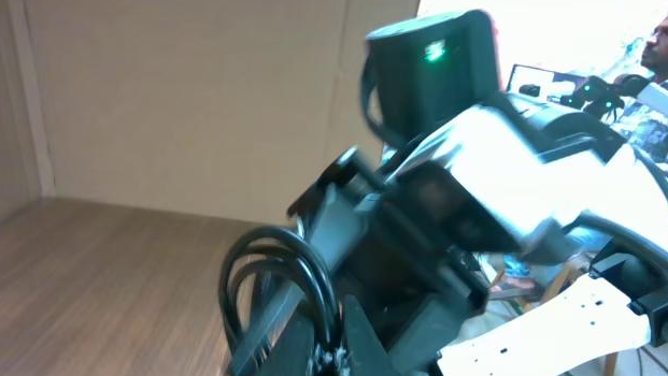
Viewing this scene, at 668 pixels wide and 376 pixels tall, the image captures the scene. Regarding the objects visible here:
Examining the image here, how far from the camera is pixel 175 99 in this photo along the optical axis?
756mm

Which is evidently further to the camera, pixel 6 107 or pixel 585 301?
pixel 6 107

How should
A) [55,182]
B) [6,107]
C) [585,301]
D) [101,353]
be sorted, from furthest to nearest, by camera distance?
[55,182] > [6,107] > [101,353] > [585,301]

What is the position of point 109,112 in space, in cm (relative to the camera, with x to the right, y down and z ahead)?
(-49.6, -16.7, 76.0)

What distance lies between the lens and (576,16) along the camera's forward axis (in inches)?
82.20

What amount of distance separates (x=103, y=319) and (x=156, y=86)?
0.471 m

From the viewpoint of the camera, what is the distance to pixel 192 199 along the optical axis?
86.0 cm

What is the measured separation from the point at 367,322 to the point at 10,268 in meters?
0.796

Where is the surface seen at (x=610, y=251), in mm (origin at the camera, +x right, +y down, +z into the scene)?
(287, 66, 360)

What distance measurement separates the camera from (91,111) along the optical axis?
0.757 meters

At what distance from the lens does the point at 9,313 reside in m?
0.528

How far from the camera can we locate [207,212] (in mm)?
876

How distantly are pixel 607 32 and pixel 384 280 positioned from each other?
274.8cm

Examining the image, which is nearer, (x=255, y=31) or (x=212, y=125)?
(x=255, y=31)

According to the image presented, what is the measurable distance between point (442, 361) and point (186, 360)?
37.0cm

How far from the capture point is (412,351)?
5.59 inches

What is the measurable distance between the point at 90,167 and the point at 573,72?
2609 millimetres

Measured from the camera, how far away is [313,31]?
0.711 meters

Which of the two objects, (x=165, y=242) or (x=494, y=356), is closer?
(x=494, y=356)

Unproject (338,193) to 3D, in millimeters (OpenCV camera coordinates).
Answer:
(2, 3, 163)

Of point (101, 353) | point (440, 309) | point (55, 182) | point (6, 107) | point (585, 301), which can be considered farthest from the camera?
point (55, 182)

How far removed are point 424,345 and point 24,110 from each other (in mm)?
944

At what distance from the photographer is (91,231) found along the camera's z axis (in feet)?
2.428
